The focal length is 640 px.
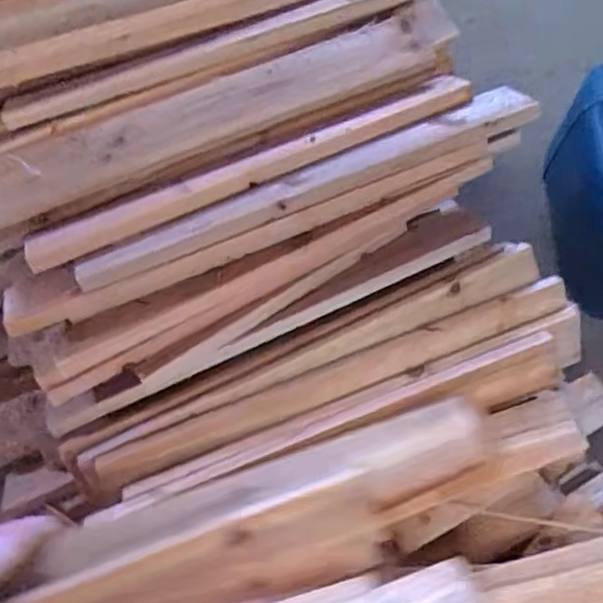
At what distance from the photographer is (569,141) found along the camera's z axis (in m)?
1.251

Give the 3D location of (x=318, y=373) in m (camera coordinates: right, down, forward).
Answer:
(0.018, 0.074, 0.663)

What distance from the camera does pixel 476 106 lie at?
0.703 m

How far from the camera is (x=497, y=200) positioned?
136.3 cm

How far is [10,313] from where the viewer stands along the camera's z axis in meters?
0.613

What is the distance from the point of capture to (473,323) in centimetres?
69.2

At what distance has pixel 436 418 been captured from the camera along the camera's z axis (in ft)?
2.061

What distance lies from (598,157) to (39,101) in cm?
96.7

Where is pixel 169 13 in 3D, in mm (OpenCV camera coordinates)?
(-155, -338, 754)

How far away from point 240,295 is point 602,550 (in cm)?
44.0

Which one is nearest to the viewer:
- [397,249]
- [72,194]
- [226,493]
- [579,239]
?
[226,493]

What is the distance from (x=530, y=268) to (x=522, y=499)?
0.817 ft

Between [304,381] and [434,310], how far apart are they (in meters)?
0.159

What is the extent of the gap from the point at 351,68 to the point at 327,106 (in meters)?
0.052

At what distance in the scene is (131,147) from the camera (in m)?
0.675

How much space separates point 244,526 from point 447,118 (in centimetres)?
46.7

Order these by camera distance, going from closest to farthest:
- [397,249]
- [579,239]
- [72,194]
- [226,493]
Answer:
[226,493] → [72,194] → [397,249] → [579,239]

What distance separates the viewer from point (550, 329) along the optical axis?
2.227ft

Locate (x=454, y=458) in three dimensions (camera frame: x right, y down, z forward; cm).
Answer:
(14.6, 15.0, 61.6)

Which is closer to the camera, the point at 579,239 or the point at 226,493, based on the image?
the point at 226,493

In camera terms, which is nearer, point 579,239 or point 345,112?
point 345,112

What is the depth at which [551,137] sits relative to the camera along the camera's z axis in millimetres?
1326

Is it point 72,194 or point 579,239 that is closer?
point 72,194
